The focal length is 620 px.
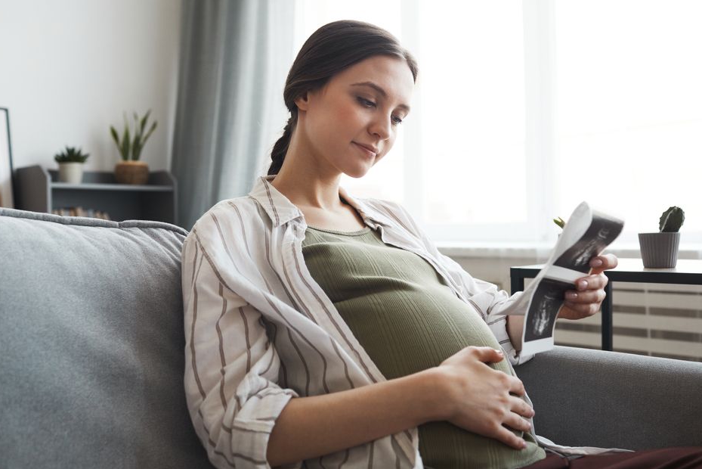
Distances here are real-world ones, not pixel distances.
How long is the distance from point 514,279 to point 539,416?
2.19 feet

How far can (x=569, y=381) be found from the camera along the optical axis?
3.43ft

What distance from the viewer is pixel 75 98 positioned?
3.24 metres

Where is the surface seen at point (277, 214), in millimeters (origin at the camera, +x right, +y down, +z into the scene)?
(-120, -33, 1013)

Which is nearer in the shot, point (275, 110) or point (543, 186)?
point (543, 186)

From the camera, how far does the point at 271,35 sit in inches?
124

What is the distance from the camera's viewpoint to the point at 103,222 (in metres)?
0.92

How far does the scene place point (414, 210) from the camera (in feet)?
9.95

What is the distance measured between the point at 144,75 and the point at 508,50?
6.68 ft

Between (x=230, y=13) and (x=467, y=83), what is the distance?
1310mm

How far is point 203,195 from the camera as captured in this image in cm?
330

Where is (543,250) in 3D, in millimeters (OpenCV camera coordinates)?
(749, 60, 2426)

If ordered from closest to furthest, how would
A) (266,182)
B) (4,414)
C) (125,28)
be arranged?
(4,414)
(266,182)
(125,28)

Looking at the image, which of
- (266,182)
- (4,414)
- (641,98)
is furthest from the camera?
(641,98)

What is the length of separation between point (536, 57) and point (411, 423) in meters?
2.22

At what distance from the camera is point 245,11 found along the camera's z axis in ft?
10.4

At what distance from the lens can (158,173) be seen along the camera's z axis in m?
3.41

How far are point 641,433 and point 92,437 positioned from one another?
2.63 feet

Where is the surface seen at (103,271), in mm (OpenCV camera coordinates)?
(-319, 47, 797)

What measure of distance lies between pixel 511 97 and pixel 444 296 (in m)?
1.96

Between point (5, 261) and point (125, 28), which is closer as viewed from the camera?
point (5, 261)

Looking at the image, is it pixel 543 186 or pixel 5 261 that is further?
pixel 543 186

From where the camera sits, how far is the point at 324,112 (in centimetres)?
111
